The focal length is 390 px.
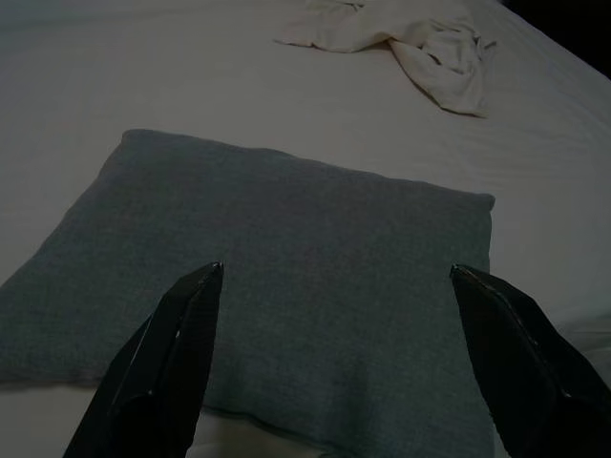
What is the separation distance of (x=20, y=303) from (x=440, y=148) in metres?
0.543

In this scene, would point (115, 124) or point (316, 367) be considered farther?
point (115, 124)

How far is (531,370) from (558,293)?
0.436 m

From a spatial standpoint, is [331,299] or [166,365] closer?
[166,365]

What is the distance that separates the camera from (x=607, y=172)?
1.838 ft

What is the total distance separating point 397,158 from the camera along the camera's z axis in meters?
0.564

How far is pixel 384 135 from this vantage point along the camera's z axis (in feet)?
1.963

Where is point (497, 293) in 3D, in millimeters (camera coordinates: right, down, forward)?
(45, 17, 90)

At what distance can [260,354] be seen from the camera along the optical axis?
258 mm

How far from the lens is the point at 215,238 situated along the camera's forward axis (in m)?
0.289

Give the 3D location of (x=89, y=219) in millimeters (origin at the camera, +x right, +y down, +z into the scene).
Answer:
(-171, 0, 308)

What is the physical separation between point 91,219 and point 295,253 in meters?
0.166

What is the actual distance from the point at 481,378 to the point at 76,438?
8.5cm

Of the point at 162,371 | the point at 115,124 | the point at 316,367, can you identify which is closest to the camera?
the point at 162,371

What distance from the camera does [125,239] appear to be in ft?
0.957

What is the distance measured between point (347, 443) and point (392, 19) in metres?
0.766

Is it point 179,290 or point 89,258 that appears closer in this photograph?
point 179,290

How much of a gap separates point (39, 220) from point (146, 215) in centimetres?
22.4

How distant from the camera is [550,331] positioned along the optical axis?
3.06 inches

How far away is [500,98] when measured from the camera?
67.3 centimetres

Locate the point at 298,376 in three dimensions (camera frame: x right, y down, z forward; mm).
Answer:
(-4, 103, 255)

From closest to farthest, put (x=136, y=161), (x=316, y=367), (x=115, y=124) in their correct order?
(x=316, y=367)
(x=136, y=161)
(x=115, y=124)

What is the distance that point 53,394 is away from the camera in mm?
318
